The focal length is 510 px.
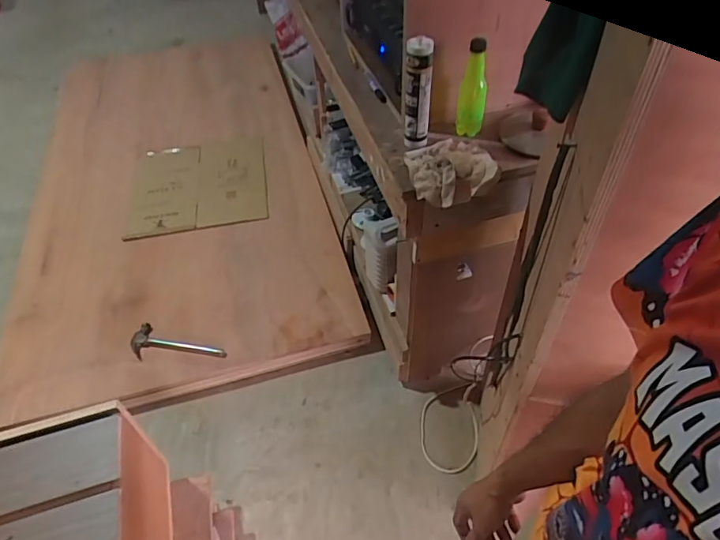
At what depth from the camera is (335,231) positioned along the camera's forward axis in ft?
6.639

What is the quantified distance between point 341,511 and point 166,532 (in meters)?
0.444

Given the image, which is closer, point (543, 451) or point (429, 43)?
point (543, 451)

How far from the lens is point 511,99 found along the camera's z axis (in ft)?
3.773

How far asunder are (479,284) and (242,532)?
0.914 metres

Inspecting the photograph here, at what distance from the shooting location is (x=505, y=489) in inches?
25.97

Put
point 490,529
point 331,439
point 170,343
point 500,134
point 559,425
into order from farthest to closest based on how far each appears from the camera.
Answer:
point 170,343 → point 331,439 → point 500,134 → point 490,529 → point 559,425

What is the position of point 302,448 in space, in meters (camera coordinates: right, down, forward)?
(-0.169, 0.527, 1.506)

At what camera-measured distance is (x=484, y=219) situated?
108.7 cm

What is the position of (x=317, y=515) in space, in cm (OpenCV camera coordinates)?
(-11.5, 66.7, 138.5)

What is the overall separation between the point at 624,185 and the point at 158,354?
4.912 ft

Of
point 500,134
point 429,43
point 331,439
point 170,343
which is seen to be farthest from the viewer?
point 170,343

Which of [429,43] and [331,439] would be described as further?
[331,439]

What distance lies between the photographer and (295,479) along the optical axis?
1449 mm

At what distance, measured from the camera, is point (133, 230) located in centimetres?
201.9

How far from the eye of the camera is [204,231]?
199.8 cm

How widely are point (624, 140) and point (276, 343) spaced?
1.339 metres

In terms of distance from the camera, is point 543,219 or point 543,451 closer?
point 543,451

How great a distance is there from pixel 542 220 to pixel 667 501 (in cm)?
53.9

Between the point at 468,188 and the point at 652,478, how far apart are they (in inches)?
30.35

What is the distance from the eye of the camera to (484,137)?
111.3 cm

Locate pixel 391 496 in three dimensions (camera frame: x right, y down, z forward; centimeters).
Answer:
(8.5, 61.6, 138.8)

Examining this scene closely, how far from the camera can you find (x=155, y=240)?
6.552 feet
